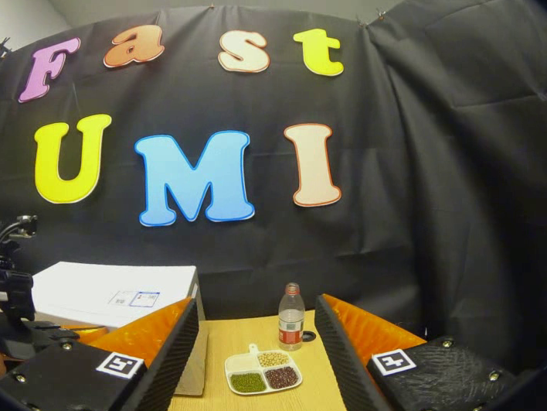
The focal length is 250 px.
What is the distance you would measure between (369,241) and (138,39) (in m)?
1.093

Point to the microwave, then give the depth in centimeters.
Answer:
(106, 294), 34.5 centimeters

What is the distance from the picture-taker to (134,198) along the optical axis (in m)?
0.607

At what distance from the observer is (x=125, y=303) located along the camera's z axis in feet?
1.082

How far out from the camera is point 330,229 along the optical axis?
2.449 feet

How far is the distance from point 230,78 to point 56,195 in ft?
2.243

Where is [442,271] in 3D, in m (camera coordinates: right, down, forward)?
(0.518, 0.230, 0.598)

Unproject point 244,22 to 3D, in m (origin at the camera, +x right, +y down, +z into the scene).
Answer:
(-0.088, -0.751, 0.658)

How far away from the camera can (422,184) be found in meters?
0.668

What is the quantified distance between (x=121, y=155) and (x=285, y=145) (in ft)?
1.589

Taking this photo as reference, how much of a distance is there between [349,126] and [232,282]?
0.665 metres

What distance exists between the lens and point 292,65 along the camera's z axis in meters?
0.709

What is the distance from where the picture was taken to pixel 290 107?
0.716 m

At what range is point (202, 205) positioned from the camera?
66.5 centimetres

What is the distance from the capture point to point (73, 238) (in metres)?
0.552

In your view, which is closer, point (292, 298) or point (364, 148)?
point (292, 298)

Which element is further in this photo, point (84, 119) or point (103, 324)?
point (84, 119)

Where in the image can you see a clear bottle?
[290,324]

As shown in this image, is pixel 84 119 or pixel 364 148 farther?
pixel 364 148
